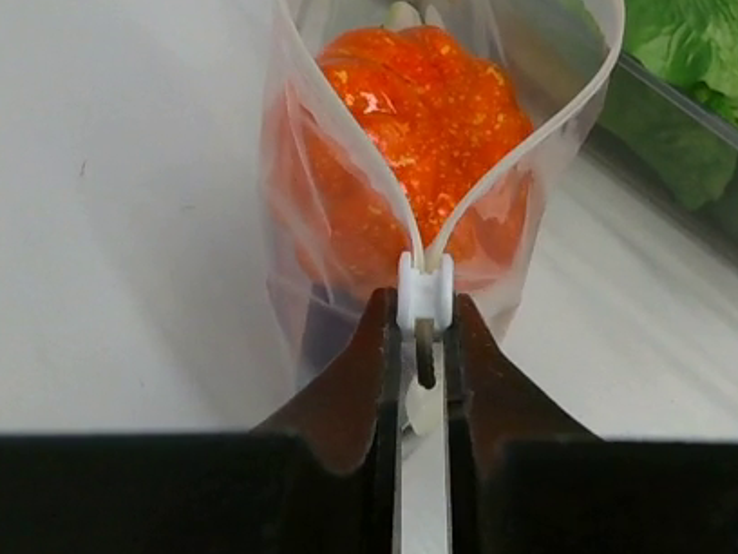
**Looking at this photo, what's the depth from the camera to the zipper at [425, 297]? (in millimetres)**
128

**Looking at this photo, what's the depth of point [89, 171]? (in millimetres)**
331

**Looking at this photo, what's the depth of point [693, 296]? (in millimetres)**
336

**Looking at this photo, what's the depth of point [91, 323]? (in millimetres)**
296

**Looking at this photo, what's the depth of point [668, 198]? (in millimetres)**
354

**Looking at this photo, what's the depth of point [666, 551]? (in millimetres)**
31

